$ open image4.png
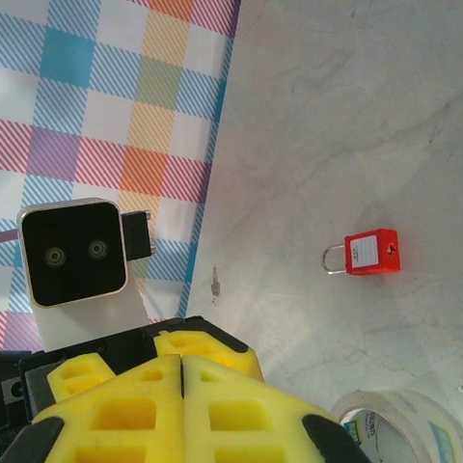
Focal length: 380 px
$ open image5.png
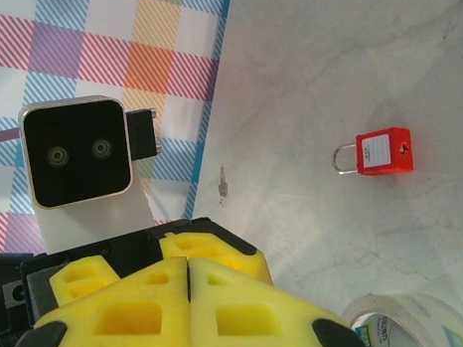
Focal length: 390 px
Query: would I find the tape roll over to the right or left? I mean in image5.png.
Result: Right
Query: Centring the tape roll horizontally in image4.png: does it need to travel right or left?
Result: Left
